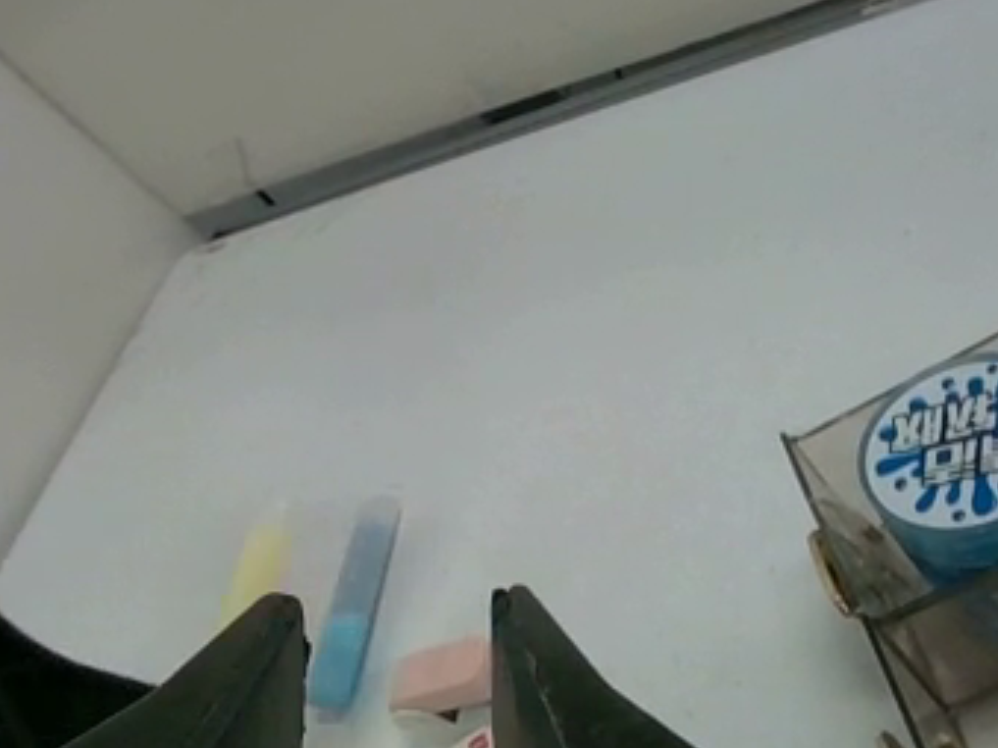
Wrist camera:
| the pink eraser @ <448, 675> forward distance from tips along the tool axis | 15 centimeters |
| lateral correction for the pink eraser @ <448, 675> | Right |
